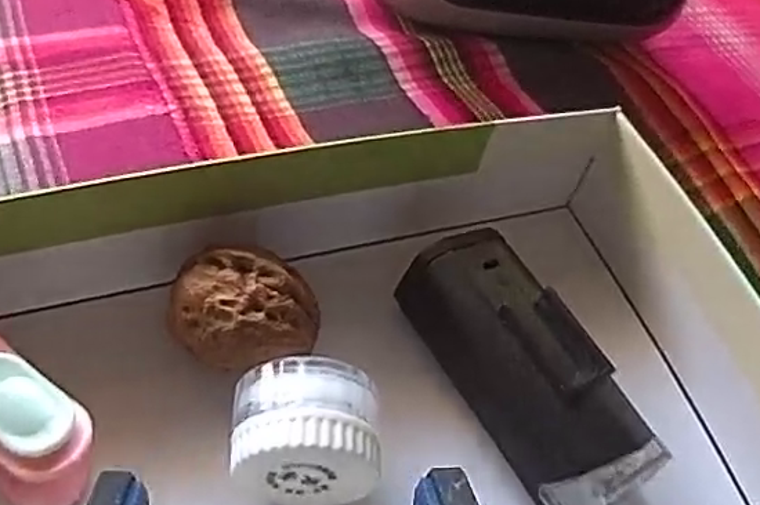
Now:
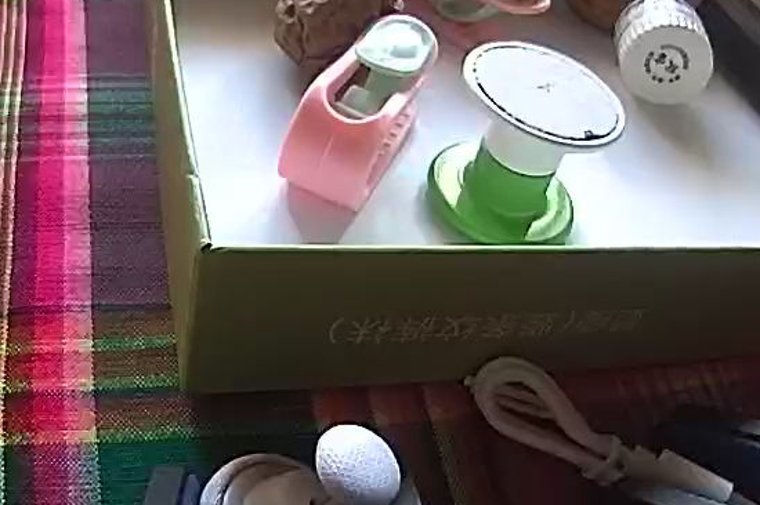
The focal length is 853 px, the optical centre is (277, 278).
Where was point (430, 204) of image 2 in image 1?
out of view
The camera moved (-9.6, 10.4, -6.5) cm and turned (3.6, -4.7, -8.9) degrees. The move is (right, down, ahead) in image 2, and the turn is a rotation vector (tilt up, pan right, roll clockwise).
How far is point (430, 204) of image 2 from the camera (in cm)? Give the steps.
In image 1: out of view, so can't triangulate
Estimated depth: about 17.6 cm
